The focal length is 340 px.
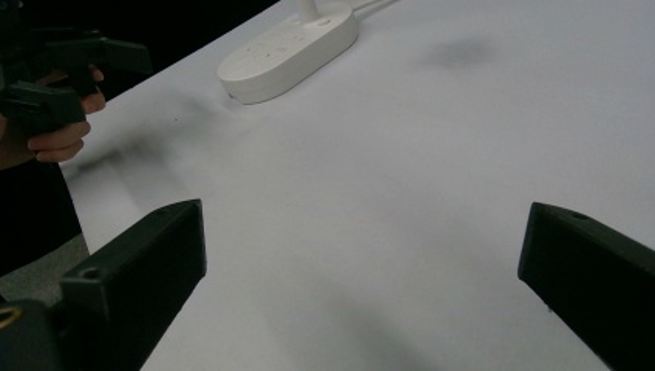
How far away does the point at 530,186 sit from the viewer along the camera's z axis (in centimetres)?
18.9

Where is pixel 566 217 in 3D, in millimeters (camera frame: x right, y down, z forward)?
(56, 8, 78)

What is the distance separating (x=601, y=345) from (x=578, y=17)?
1.048 ft

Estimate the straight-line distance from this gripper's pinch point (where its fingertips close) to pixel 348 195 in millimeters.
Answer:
115

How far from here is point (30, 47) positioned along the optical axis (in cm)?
27.8

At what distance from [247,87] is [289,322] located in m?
0.248

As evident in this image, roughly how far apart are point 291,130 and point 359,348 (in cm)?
19.9

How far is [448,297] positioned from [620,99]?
17.3 cm

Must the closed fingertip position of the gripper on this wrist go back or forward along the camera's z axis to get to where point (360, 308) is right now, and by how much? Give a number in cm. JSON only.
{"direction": "forward", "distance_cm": 5.9}

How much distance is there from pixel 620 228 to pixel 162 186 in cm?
32.5

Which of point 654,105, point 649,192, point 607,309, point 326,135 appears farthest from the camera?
point 326,135

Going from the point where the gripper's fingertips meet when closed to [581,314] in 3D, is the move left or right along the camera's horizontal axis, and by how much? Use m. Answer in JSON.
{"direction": "right", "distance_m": 0.048}

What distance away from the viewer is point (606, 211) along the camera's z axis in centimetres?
16.5

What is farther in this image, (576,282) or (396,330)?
(396,330)

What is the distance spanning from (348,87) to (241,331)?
23.6 centimetres

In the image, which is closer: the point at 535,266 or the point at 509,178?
the point at 535,266

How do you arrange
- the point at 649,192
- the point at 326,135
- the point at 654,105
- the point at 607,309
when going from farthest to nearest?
the point at 326,135
the point at 654,105
the point at 649,192
the point at 607,309

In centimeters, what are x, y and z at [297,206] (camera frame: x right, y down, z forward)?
(-2.1, 1.5, 23.6)

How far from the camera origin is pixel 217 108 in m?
0.380

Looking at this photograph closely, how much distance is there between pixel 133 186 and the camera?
1.053 feet

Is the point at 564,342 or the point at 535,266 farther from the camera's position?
the point at 564,342

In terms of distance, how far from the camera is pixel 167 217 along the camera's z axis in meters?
0.082

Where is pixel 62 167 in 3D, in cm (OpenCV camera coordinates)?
(-31.3, -2.1, 39.5)

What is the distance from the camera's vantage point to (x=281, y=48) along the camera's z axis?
364 mm

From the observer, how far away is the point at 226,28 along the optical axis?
614 mm

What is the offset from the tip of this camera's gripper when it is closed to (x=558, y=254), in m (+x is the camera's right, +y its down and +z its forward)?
(0.046, 0.010, -0.033)

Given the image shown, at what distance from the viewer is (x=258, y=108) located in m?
0.351
